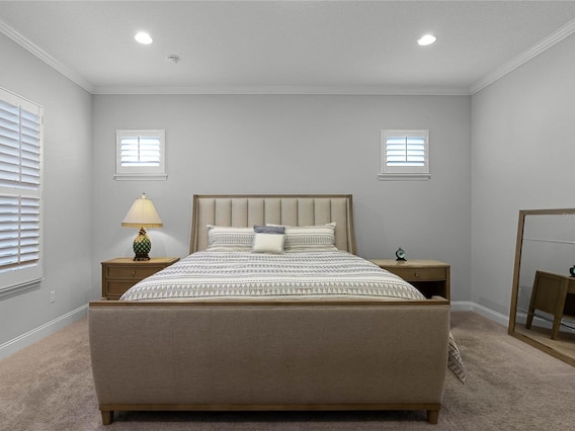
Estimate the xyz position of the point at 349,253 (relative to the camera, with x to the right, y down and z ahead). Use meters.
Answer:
(0.66, 0.40, 3.75)

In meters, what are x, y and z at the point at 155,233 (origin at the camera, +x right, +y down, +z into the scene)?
(-1.63, 0.22, 4.24)

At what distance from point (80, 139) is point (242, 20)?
244 cm

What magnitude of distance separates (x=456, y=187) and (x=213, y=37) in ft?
10.9

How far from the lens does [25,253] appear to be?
3.01 m

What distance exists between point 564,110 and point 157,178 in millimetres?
4167

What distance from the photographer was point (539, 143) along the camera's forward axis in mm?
3393

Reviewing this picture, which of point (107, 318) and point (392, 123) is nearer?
point (107, 318)

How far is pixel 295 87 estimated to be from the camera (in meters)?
4.27

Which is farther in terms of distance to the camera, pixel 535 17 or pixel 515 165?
pixel 515 165

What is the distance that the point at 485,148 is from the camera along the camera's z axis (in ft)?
13.7

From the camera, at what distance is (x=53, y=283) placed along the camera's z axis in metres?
3.45

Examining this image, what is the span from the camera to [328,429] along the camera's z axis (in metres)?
1.87

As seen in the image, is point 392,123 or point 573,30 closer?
point 573,30

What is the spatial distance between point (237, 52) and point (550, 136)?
9.77ft

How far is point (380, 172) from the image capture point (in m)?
4.38

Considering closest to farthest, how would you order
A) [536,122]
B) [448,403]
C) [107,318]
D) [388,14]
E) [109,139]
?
[107,318], [448,403], [388,14], [536,122], [109,139]

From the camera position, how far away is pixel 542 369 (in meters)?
2.68

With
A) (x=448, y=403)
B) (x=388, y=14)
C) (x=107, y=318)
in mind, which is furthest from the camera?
(x=388, y=14)

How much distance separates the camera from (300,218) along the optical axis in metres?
4.17

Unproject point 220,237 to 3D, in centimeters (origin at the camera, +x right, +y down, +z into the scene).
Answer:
(-72, 23, 371)

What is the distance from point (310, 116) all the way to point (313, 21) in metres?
1.56

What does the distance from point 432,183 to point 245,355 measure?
3.47 m
